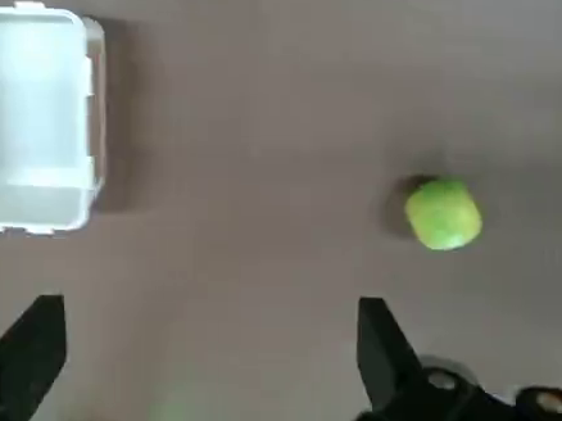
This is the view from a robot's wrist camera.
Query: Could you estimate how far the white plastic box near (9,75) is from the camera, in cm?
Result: About 56.7 cm from the camera.
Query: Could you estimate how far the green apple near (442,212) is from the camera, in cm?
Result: About 55.2 cm from the camera.
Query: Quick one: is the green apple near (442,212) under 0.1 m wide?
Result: Yes.
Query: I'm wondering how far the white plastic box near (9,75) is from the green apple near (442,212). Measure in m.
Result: Estimated: 0.512 m.
